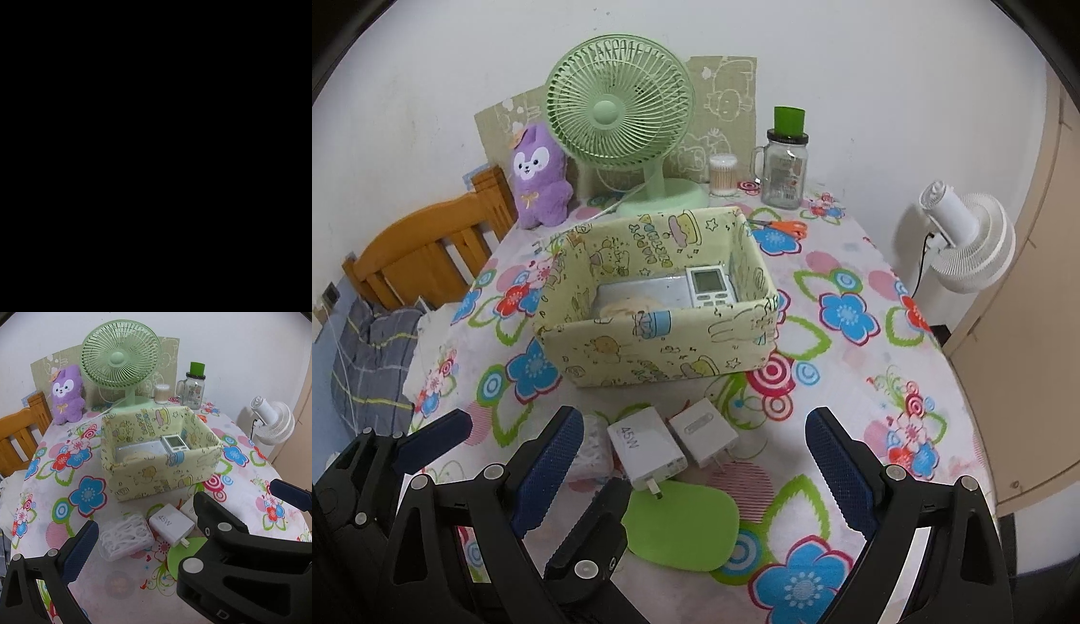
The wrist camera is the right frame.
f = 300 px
Width across the small white adapter seen at (703, 437), please. I need it in millimeters. approx. 40 mm
which is deeper the white remote seen at (709, 287) or the small white adapter seen at (703, 437) the white remote
the depth at the patterned storage box seen at (657, 350)? I need it in millimeters. approx. 233 mm
